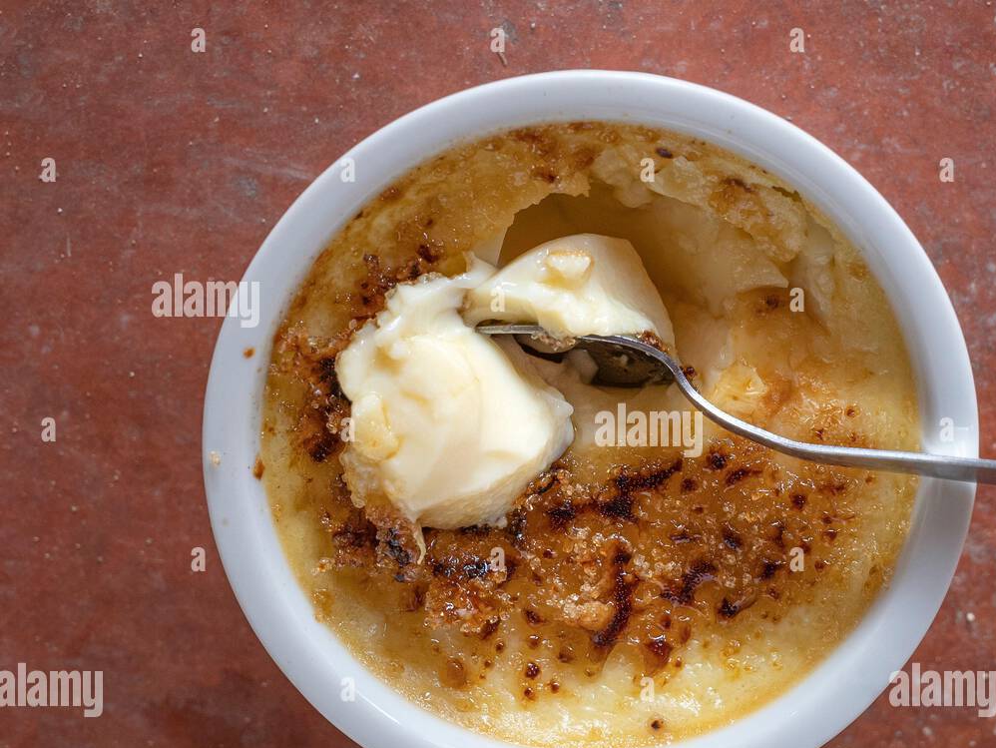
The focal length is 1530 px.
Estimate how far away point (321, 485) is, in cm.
24.3
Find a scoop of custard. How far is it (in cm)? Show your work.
Location: (476, 383)
Edge pixels: (351, 495), (624, 241)
Apparent size = √((624 − 351)² + (495 − 241)²) = 373 px
True size ≈ 5.7 cm
Depth = focal length × true size / apparent size = 1530 × 5.7 / 373 = 23.4 cm
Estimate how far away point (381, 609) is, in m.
0.245
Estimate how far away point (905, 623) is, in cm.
23.6
